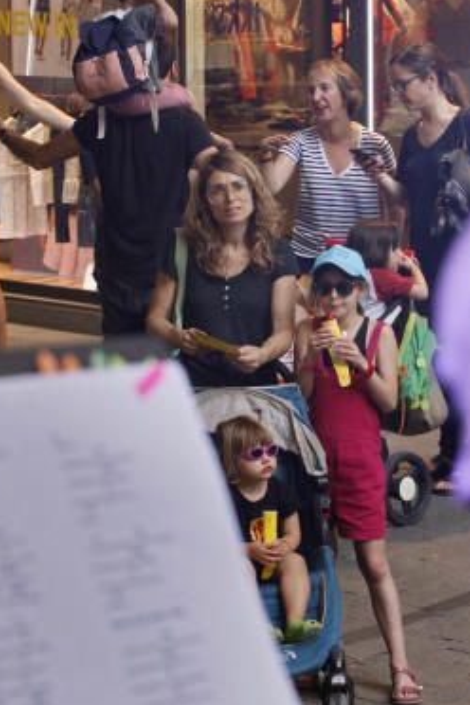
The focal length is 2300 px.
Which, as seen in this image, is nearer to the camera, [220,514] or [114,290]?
[220,514]

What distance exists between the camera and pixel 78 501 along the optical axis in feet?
7.09

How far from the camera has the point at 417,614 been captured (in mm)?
7573

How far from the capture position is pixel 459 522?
356 inches

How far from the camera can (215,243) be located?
6999 millimetres

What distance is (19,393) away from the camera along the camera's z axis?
2216mm

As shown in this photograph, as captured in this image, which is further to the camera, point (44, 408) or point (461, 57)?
point (461, 57)

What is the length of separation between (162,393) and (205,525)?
5.9 inches

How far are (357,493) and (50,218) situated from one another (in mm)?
7844

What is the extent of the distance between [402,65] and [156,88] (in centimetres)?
138

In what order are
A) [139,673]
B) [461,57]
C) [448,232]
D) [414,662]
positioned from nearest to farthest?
[139,673] → [414,662] → [448,232] → [461,57]

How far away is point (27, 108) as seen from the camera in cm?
1074

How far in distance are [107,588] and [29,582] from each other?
0.07 m

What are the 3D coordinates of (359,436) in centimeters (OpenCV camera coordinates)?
(37, 25, 678)

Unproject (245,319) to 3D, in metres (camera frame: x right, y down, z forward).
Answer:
(0.03, -0.10, 6.95)

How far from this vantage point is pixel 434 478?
9555 mm

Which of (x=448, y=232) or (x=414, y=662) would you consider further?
(x=448, y=232)

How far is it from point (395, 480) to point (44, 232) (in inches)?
234

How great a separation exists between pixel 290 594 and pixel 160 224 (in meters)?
2.21

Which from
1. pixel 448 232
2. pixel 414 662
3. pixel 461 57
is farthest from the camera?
pixel 461 57

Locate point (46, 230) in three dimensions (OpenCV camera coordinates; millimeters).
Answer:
(-1168, -757, 14321)

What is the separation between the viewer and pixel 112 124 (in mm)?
8131

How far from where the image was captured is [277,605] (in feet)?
20.5
